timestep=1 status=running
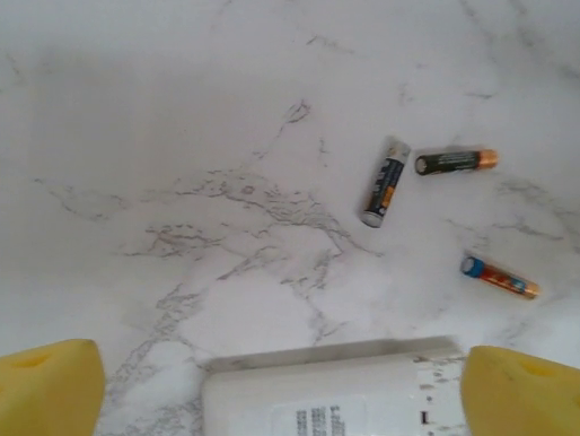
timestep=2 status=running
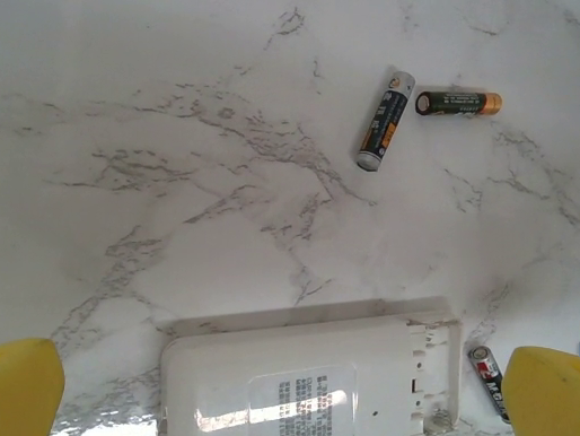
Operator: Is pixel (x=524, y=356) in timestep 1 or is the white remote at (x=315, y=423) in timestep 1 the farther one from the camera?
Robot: the white remote at (x=315, y=423) in timestep 1
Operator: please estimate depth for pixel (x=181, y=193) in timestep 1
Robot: 7.4 inches
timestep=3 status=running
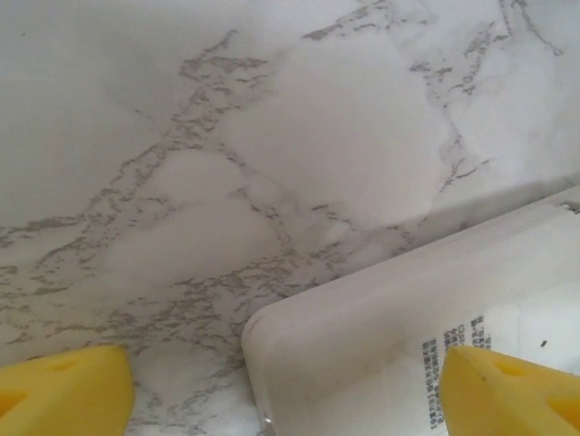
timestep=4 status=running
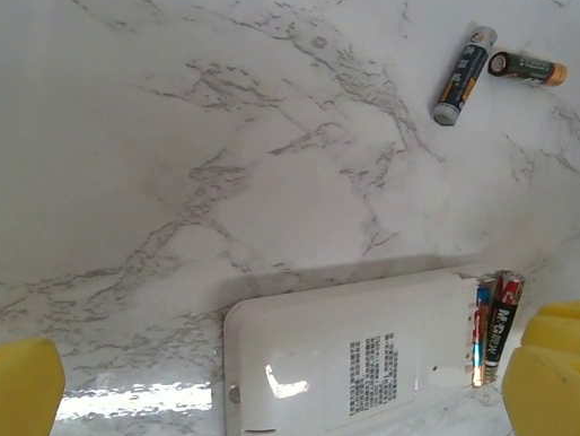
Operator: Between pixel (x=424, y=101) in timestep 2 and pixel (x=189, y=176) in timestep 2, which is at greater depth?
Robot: pixel (x=424, y=101) in timestep 2
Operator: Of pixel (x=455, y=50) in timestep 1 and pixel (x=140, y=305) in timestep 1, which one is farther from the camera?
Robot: pixel (x=455, y=50) in timestep 1
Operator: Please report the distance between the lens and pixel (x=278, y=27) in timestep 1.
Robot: 8.3 inches
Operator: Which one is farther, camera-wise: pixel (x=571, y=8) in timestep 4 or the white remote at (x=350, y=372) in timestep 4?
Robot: pixel (x=571, y=8) in timestep 4
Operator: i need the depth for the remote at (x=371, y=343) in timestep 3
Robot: 3.7 inches
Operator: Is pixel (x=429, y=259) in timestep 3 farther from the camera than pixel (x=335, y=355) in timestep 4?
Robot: no
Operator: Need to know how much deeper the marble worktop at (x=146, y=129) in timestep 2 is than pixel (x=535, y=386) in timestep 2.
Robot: 2.4 inches
